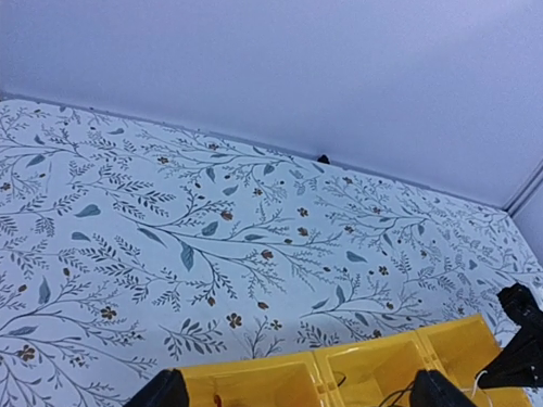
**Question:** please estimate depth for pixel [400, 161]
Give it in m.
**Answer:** Roughly 0.71 m.

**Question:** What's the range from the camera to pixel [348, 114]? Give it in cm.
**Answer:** Roughly 63 cm.

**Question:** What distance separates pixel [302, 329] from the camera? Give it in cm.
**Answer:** Roughly 39 cm.

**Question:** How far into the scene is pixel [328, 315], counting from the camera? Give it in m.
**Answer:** Roughly 0.41 m.

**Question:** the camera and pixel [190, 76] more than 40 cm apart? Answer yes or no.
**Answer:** Yes.

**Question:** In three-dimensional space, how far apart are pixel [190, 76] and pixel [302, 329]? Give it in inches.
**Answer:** Roughly 16 in.

